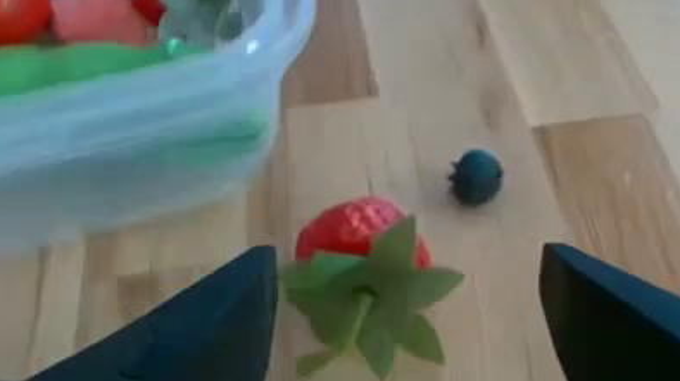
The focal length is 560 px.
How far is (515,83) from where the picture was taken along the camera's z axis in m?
0.180

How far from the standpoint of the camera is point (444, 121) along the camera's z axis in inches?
6.81

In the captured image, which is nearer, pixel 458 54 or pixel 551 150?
pixel 551 150

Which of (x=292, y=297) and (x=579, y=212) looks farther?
(x=579, y=212)

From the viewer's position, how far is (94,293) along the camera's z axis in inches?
5.83

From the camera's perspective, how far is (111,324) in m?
0.144

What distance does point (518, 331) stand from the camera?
13.9 cm

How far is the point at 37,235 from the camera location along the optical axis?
0.514 feet

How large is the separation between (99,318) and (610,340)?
119mm

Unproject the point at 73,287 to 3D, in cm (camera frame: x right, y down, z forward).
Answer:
(-6.9, 2.5, 14.9)

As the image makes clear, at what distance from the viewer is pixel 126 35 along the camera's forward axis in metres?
0.163

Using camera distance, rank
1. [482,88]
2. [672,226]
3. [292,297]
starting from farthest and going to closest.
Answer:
[482,88]
[672,226]
[292,297]

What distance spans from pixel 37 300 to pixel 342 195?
0.084 meters

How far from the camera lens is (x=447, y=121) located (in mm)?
173

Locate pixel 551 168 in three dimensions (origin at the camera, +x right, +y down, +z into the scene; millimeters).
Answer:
(62, -7, 163)

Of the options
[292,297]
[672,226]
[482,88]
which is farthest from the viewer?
[482,88]

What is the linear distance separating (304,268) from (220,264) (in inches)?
1.40

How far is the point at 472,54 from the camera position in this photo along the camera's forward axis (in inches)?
7.37

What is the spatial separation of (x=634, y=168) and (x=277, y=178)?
105 millimetres

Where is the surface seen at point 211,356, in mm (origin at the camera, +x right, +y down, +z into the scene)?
(-16, 21, 74)

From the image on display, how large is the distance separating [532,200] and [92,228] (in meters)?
0.123

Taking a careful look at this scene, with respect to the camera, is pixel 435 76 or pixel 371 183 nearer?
pixel 371 183
